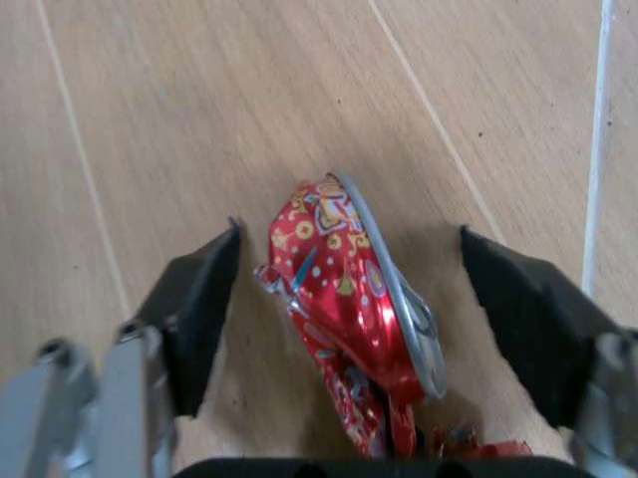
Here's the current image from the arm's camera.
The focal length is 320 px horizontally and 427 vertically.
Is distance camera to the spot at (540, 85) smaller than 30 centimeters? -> Yes
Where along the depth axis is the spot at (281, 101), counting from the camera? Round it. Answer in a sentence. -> From the viewpoint of this photo, the spot at (281, 101) is 16 centimeters away.
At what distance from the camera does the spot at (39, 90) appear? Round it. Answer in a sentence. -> The distance between the lens and the spot at (39, 90) is 17 centimeters.
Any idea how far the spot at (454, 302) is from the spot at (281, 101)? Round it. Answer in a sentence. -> A straight line from the spot at (454, 302) to the spot at (281, 101) would be 11 centimeters long.
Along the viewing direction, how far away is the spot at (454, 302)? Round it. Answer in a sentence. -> From the lens, the spot at (454, 302) is about 14 centimeters away.
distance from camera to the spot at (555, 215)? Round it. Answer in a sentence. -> The distance between the lens and the spot at (555, 215) is 15 centimeters.
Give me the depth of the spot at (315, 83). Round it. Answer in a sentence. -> The range from the camera to the spot at (315, 83) is 16 centimeters.
